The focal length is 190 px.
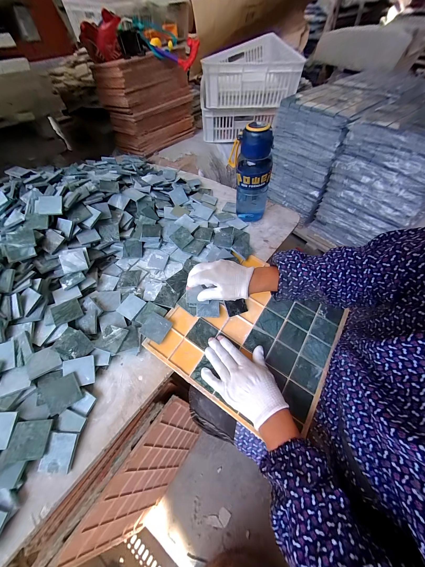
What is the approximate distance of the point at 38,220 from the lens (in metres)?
0.447

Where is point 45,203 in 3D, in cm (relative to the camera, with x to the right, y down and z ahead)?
(-38.7, -18.5, 45.2)

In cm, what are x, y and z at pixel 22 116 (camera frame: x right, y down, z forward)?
(-64.3, -56.5, 66.0)

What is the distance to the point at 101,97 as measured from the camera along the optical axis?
0.953 m

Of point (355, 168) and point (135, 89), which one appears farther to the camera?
point (135, 89)

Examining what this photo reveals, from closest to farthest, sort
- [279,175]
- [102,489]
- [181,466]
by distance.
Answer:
[102,489], [181,466], [279,175]

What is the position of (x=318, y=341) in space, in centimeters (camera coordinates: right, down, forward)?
(22.2, 12.1, 40.6)

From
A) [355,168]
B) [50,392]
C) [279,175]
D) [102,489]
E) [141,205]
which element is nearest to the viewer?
[50,392]

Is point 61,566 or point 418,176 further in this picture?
point 418,176

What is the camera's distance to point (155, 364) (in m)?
0.381

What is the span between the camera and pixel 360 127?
0.686 meters

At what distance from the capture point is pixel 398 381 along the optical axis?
23.3 cm

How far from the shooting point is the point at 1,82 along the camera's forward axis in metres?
0.516

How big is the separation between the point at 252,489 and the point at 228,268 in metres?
0.748

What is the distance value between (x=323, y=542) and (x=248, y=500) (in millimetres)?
580

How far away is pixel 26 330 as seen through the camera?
36.9 centimetres

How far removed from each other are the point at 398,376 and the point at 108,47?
5.104 ft

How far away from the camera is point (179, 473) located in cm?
64.7

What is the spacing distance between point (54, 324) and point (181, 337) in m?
0.247

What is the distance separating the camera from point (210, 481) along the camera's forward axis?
64.5cm

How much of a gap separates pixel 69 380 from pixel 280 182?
4.085ft

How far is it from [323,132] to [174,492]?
1.424 m

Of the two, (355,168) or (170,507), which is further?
(355,168)
